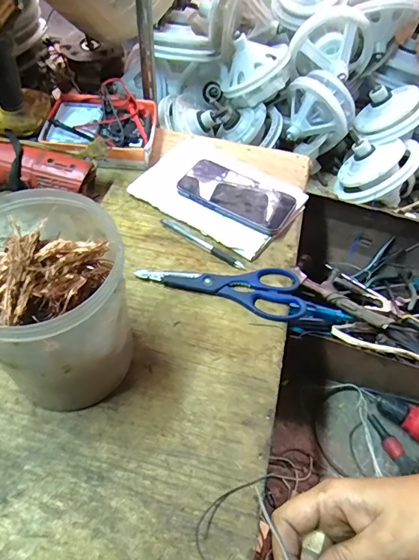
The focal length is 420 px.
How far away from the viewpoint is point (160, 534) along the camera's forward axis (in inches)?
14.72

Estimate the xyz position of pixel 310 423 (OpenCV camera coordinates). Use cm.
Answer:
(18.1, 25.8, 76.4)

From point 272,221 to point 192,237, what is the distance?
0.110m

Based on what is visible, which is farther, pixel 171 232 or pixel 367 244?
pixel 367 244

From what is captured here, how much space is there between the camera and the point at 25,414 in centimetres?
42.6

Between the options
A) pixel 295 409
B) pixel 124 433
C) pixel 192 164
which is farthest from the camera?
pixel 295 409

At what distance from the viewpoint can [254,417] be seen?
0.438 m

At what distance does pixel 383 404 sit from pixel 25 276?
25.80 inches

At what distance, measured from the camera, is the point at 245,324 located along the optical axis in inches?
19.78

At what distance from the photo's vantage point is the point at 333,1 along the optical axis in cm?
76.7

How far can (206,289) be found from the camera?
51.7cm

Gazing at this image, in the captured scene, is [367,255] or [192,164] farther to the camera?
[367,255]

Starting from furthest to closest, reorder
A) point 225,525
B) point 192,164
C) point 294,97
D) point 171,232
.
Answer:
point 294,97 > point 192,164 > point 171,232 > point 225,525

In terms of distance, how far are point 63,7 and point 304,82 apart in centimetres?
44.8

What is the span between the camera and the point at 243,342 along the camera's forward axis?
488mm

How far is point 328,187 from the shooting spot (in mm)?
882

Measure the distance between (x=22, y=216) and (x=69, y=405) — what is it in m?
0.188

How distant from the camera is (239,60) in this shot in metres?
0.802

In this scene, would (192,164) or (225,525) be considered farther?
(192,164)

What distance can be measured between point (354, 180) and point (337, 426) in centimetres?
45.4

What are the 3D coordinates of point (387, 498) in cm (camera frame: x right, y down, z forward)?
(11.3, 13.8, 27.0)

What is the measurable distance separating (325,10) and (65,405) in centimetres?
79.5

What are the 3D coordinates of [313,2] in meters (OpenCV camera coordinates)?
(0.198, -0.525, 0.802)
